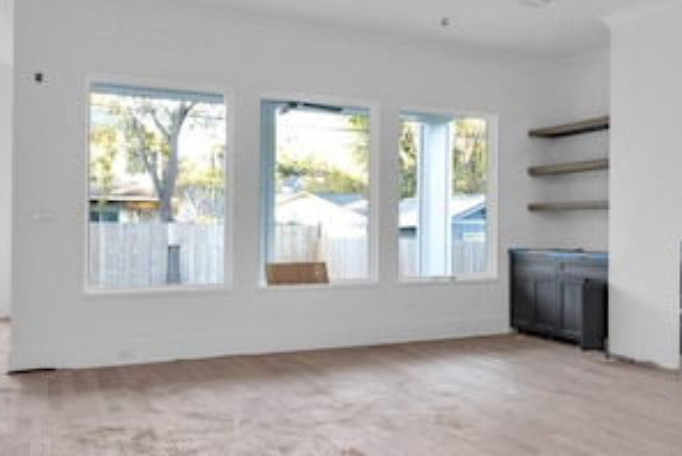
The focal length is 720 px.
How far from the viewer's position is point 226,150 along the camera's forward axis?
6729mm

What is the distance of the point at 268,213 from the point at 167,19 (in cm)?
188

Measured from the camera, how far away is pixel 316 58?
7.04m

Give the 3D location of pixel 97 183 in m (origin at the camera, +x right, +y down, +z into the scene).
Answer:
(-2.01, -0.37, 6.52)

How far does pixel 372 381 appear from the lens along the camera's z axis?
5410mm

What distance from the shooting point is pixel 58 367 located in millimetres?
6175

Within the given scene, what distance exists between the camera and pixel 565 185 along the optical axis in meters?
7.81

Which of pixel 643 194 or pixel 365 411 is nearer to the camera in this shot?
pixel 365 411

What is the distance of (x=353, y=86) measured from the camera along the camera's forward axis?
718 cm

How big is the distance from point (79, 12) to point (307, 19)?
6.17ft

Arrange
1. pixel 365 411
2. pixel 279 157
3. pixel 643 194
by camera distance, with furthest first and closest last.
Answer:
1. pixel 279 157
2. pixel 643 194
3. pixel 365 411

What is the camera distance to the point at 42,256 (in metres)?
6.16

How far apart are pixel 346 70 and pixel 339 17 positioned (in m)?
0.60

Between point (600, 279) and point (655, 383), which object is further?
point (600, 279)

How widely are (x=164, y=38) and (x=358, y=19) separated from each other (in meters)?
1.69

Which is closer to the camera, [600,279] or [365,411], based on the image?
[365,411]

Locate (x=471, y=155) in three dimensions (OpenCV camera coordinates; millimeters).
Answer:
(1461, -800, 7888)

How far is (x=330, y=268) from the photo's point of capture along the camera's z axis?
724 centimetres

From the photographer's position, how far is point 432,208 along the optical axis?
25.7 feet

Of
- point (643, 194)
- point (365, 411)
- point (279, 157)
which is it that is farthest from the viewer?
point (279, 157)

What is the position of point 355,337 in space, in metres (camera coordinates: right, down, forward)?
(0.18, 1.07, 7.10)

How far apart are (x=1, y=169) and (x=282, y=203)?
440 cm

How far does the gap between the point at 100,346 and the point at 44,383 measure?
655mm
